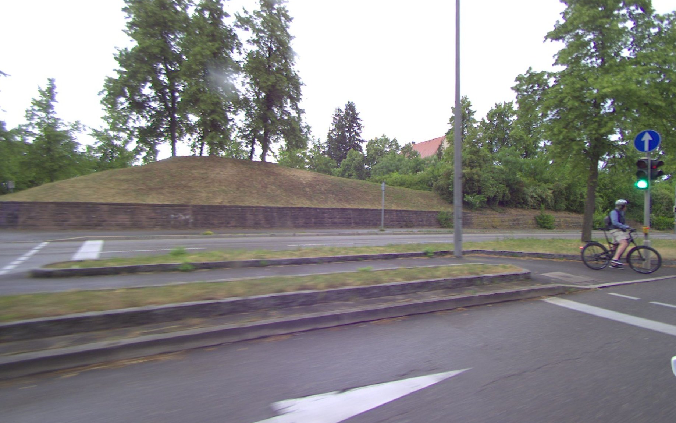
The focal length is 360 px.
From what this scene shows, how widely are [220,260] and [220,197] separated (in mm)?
13873

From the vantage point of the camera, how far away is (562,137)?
11930 millimetres

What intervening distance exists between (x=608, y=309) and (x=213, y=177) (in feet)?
70.2

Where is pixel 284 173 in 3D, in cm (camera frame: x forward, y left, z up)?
(2716, 402, 269)

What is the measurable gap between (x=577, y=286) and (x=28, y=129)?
41.7 m

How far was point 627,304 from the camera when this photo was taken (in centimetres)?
640

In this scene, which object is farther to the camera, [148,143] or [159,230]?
[148,143]

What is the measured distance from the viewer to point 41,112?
33850 millimetres

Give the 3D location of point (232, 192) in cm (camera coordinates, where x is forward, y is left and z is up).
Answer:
(2187, 633, 108)

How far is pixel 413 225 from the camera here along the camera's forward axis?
26.0m

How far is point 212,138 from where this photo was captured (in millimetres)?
23661

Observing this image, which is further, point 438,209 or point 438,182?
point 438,182

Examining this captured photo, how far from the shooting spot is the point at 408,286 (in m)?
5.92

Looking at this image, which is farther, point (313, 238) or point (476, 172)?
point (476, 172)

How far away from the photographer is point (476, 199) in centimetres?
3011

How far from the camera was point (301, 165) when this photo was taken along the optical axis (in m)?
36.3

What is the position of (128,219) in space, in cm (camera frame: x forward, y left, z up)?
(1709, 990, -37)

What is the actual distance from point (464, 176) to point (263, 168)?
16.5 m

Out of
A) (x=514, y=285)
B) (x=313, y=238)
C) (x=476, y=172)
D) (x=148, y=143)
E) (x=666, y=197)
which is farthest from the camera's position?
(x=666, y=197)

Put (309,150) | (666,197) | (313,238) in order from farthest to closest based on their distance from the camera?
(666,197) > (309,150) > (313,238)

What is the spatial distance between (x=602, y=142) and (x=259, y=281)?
1230 cm

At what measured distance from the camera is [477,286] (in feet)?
21.7

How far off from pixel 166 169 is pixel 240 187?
471 centimetres
